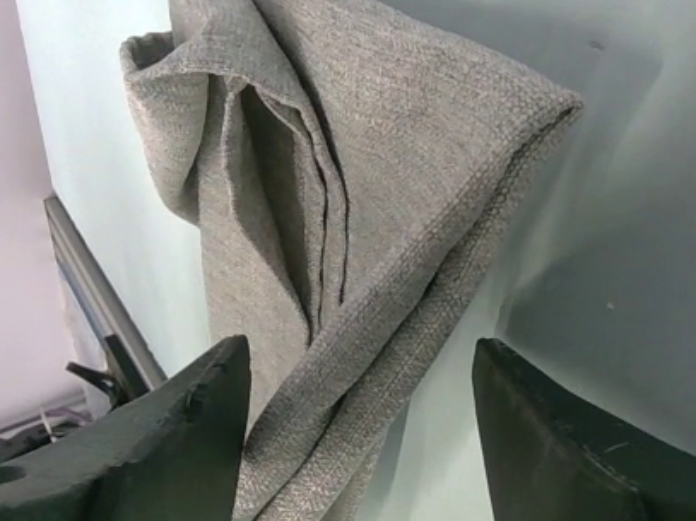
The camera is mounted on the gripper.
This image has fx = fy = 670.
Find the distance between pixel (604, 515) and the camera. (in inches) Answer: 2.7
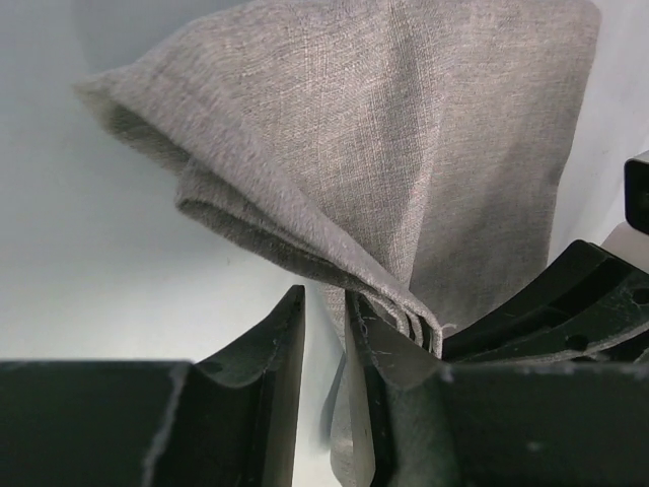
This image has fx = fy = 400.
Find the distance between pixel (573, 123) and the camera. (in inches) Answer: 8.6
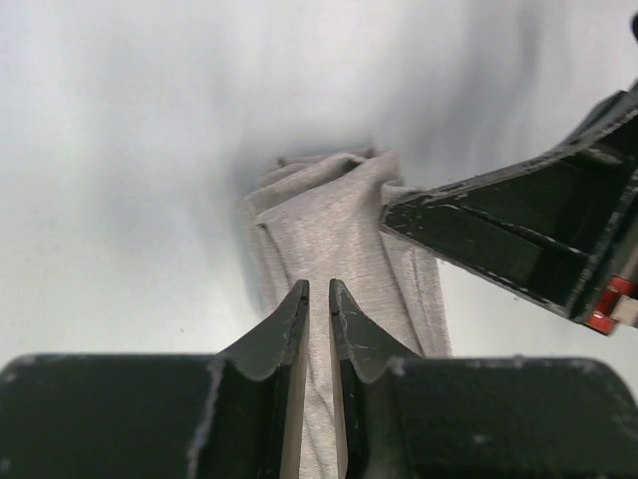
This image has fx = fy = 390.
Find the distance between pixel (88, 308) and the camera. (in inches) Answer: 7.1
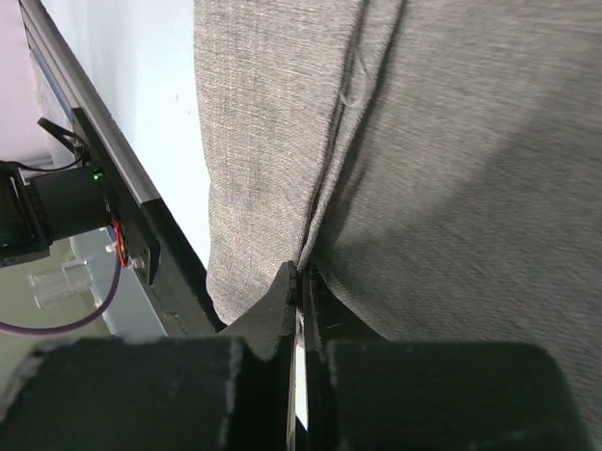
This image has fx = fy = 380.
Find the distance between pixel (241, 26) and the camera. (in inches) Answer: 5.5
